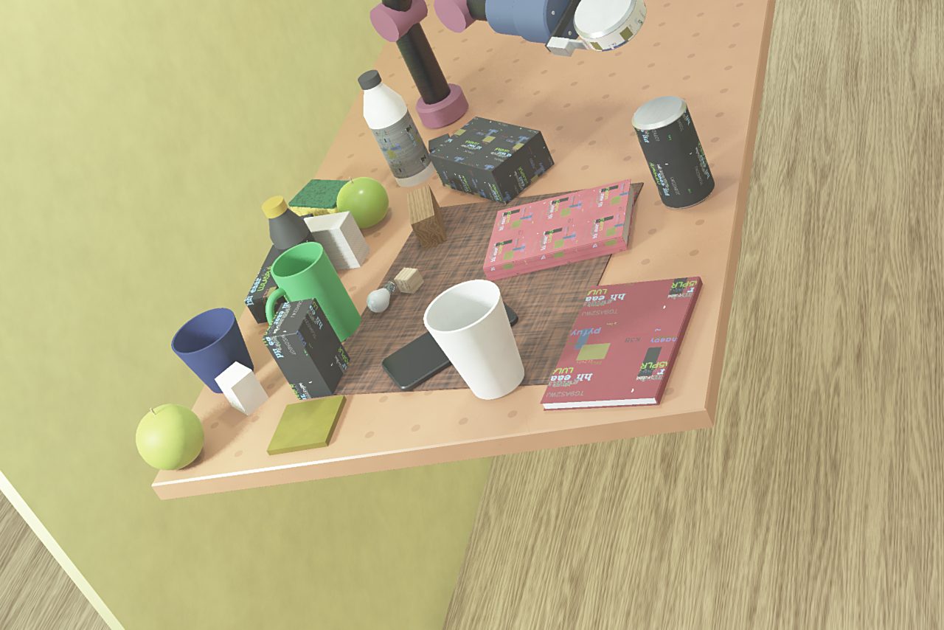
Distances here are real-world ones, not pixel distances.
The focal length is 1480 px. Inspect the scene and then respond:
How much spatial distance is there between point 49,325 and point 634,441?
1.375m

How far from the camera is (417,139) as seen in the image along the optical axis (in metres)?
2.042

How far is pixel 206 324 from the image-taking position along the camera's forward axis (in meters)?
1.856

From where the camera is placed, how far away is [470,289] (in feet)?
5.273

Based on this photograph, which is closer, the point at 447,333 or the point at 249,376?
the point at 447,333

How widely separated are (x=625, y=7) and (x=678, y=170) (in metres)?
0.207

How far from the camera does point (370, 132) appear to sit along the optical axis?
2254mm

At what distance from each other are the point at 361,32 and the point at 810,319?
3.518ft

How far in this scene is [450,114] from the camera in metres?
2.157

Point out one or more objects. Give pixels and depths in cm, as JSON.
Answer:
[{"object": "bottle", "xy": [394, 131], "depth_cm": 201.7}]

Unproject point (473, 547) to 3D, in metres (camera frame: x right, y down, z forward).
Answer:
(0.002, 0.452, 2.879)

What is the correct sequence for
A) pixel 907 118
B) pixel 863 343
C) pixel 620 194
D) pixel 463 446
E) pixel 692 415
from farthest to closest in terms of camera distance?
pixel 907 118 → pixel 863 343 → pixel 620 194 → pixel 463 446 → pixel 692 415

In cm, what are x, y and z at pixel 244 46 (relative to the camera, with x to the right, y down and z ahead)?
(-37.4, -44.2, 243.5)

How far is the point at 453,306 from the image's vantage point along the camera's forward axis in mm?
1614

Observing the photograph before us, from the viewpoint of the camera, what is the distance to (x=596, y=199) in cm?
180.5

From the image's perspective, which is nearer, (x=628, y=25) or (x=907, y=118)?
(x=628, y=25)

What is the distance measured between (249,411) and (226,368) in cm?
6.9

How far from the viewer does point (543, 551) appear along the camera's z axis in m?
2.795
